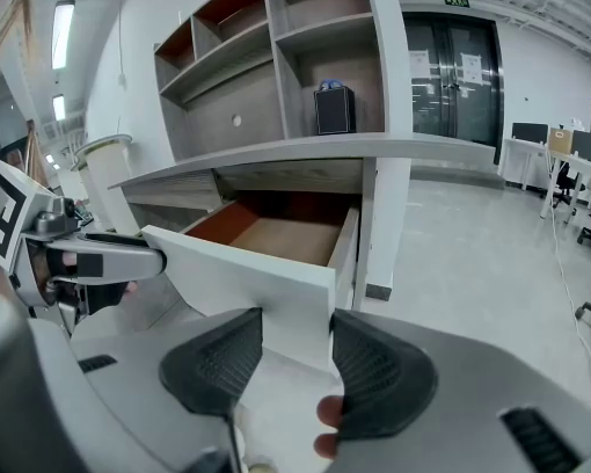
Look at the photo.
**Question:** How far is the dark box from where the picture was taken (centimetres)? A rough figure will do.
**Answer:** I'd say 37 cm.

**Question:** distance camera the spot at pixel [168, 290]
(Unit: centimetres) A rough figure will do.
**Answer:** Roughly 83 cm.

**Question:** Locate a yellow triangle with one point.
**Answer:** I'd need a view that shows the yellow triangle, and this one doesn't.

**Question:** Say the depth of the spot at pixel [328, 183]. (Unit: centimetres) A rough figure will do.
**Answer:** I'd say 18 cm.

